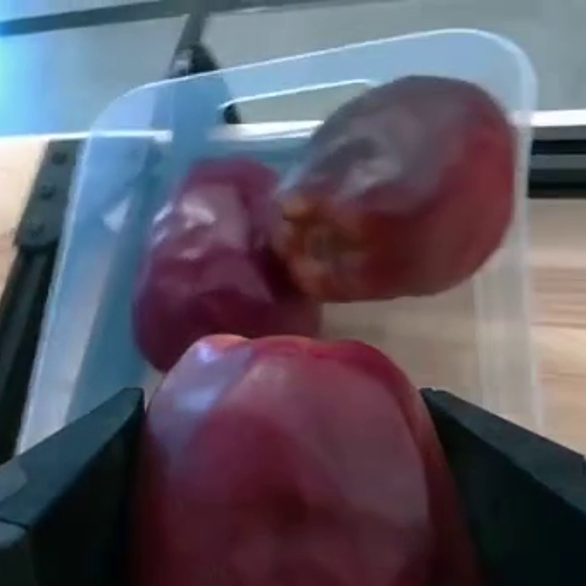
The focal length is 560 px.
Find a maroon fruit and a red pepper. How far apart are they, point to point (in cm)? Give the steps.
Maroon fruit: pixel (390, 218), depth ≈ 13.9 cm
Red pepper: pixel (299, 516), depth ≈ 7.5 cm
Difference in the image plane ≈ 6.0 cm
Depth difference = 13.9 - 7.5 = 6.4 cm
Distance = sqrt(difference in the image plane^2 + depth difference^2) = sqrt(6.0^2 + 6.4^2) = 8.8 cm
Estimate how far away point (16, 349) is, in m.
0.255
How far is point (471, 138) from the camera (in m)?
0.142
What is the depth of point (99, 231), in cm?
25.8
